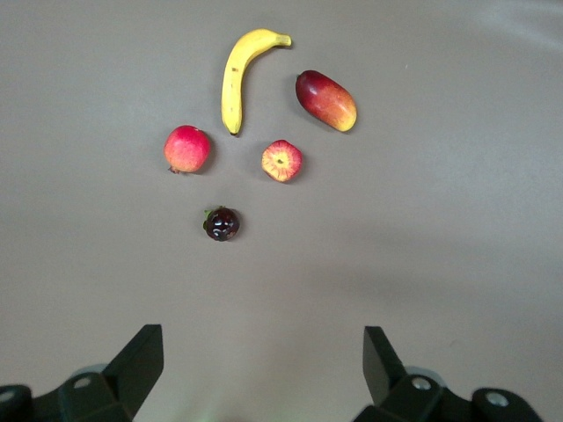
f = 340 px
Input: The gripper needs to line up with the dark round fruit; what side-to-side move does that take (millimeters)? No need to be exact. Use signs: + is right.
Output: -99
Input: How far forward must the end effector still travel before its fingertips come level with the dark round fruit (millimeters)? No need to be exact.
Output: 432
